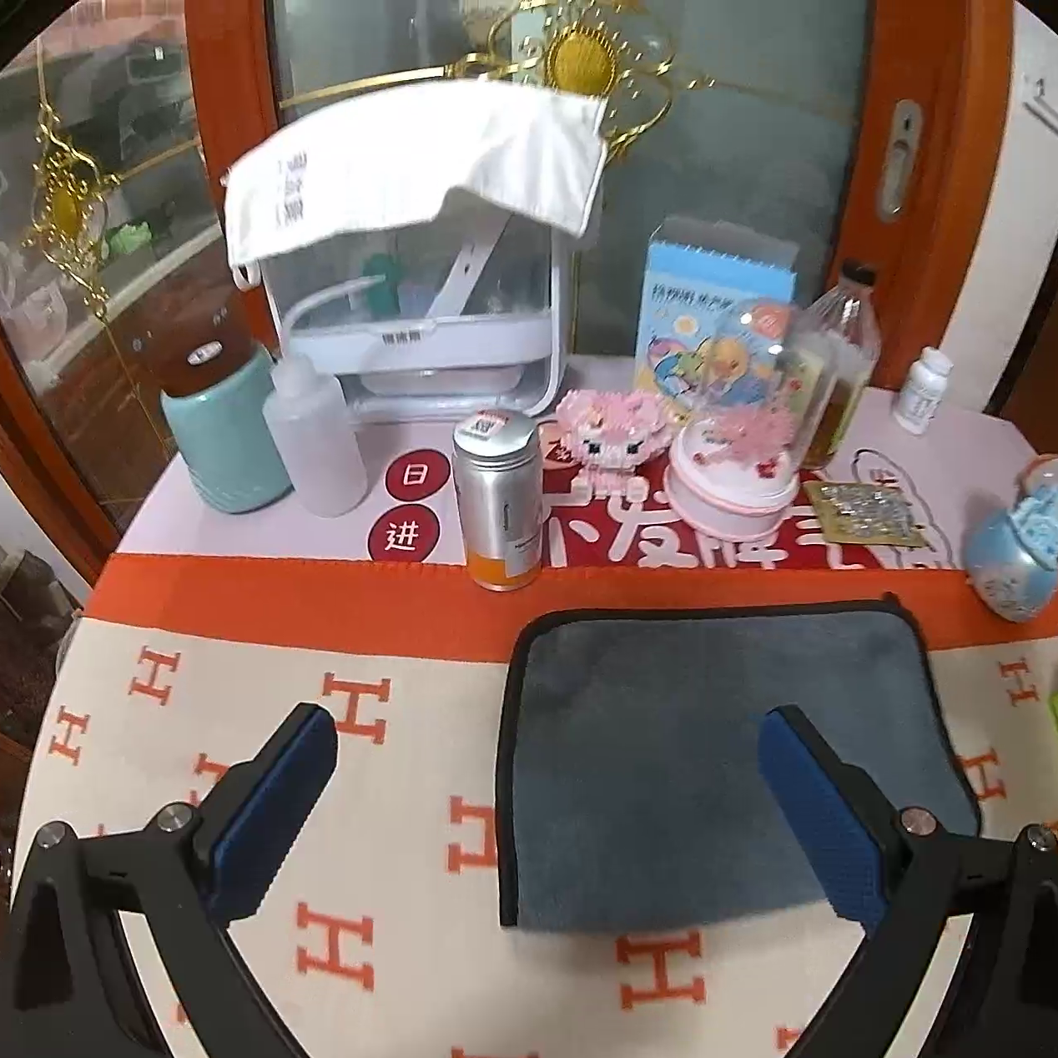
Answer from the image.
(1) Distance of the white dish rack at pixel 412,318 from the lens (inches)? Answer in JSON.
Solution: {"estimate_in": 14.5}
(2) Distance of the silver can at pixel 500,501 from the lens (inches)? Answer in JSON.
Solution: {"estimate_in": 11.3}
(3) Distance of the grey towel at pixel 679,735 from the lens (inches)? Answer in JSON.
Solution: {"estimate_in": 10.8}
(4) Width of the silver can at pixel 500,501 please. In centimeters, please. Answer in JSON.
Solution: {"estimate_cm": 4.9}
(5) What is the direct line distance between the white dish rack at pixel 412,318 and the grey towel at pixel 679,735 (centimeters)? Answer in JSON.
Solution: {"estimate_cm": 35.8}
